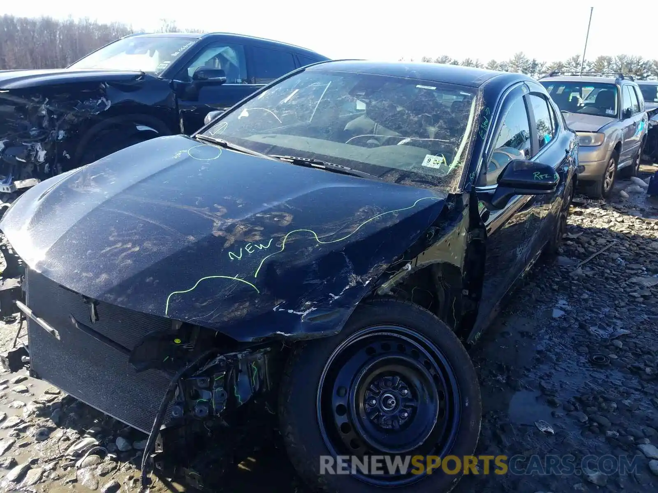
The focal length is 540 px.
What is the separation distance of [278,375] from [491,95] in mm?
2102

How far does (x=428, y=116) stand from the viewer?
3.11 meters

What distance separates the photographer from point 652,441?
9.29 feet

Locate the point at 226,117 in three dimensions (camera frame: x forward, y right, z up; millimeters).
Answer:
(3729, -711, 896)

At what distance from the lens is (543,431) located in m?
2.84

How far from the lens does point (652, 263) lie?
5504mm

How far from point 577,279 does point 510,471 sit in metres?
2.95

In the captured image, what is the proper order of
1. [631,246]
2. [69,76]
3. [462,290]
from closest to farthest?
[462,290] < [69,76] < [631,246]

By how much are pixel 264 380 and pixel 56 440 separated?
47.9 inches

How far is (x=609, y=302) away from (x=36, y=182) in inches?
204

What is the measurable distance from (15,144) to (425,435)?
4671 mm

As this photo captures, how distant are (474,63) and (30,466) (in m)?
26.2

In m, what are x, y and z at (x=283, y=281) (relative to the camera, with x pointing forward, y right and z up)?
(1.97, -0.17, -0.13)

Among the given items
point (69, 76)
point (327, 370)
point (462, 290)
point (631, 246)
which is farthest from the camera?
point (631, 246)

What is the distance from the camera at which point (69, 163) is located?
5.17m

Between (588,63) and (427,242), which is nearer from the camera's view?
(427,242)

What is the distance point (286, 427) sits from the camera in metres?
2.03

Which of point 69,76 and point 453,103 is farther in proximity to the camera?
point 69,76

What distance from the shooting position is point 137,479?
90.0 inches

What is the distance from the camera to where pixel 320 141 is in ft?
10.3

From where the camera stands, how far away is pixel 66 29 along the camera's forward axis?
26781 mm

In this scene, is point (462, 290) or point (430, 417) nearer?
point (430, 417)

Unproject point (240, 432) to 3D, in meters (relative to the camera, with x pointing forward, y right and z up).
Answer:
(2.05, -0.34, -0.71)
